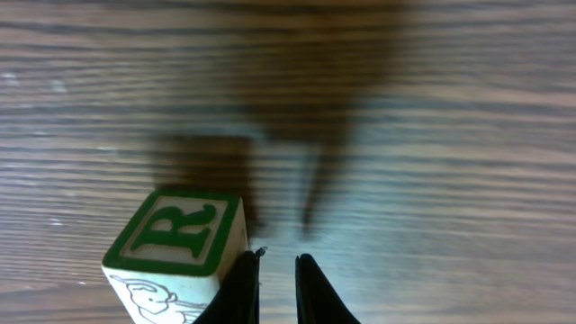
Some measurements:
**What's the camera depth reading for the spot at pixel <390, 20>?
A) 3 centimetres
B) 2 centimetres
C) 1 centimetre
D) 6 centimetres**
D

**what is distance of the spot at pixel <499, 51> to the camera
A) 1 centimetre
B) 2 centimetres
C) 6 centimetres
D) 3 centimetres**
C

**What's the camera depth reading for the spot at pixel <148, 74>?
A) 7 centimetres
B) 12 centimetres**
A

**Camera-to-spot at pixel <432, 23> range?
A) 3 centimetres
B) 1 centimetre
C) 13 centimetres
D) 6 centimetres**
D

